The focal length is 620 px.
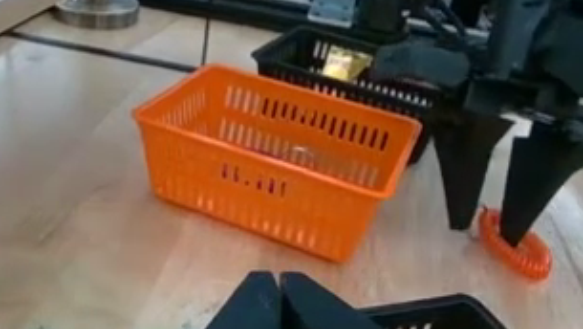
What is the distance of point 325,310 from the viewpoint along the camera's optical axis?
0.288 feet

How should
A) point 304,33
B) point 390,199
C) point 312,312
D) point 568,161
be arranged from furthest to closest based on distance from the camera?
1. point 304,33
2. point 390,199
3. point 568,161
4. point 312,312

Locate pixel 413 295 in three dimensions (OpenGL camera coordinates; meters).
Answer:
(0.067, -0.073, -0.352)

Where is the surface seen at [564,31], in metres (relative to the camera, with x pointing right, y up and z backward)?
(0.132, 0.065, -0.322)

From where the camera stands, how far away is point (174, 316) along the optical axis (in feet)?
0.99

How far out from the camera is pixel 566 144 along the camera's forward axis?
1.252ft

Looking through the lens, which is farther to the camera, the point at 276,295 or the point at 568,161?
the point at 568,161

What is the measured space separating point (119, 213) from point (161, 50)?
0.969ft

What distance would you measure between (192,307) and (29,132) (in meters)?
0.21

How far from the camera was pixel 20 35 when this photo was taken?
594mm

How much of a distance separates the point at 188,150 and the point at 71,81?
0.22 m

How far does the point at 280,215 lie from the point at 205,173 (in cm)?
5.0

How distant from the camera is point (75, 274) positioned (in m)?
0.31

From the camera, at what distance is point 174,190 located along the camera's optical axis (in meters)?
0.38

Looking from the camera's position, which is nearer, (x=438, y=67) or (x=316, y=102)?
(x=438, y=67)

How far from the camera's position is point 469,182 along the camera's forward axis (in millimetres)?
379

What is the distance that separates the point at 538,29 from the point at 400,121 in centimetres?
10.4

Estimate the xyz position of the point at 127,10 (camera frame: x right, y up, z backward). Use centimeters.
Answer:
(-18.1, 16.9, -66.8)

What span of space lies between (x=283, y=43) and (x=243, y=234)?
217mm

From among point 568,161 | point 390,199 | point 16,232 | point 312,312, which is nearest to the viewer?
point 312,312

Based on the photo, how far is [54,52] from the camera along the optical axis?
569 millimetres

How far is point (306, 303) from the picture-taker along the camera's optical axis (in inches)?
3.58

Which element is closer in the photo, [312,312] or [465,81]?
[312,312]
